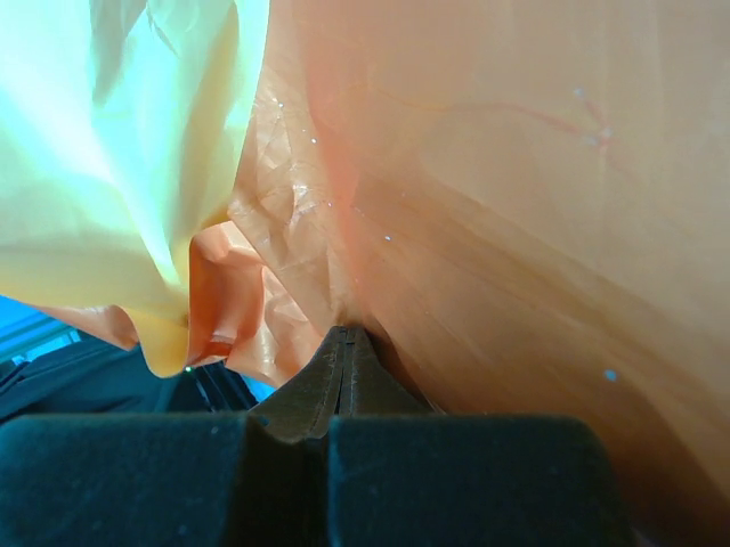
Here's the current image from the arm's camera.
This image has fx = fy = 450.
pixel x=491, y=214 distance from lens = 8 cm.
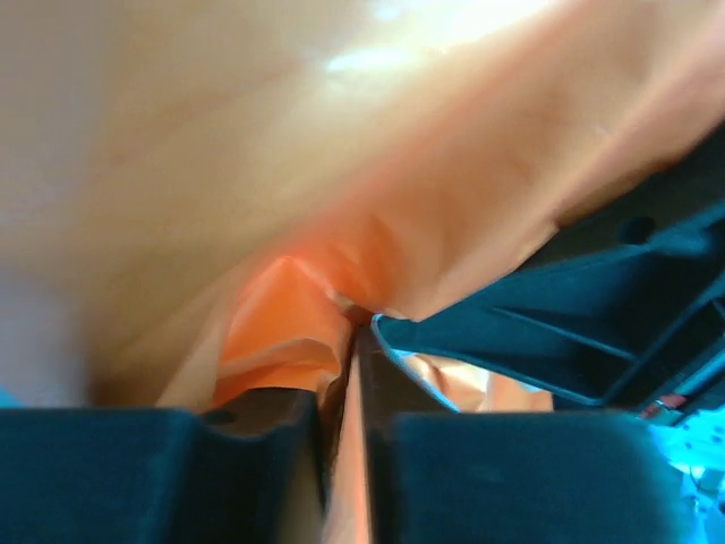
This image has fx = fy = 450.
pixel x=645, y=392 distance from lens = 13 cm.
